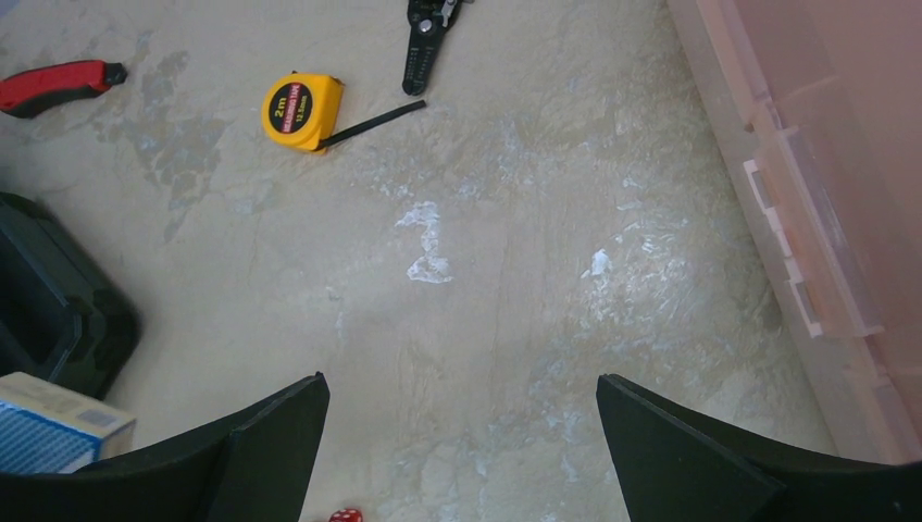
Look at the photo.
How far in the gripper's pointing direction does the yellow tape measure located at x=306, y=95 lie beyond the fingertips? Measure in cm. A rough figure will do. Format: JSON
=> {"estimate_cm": 26}
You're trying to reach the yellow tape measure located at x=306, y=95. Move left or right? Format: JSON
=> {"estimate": "left"}
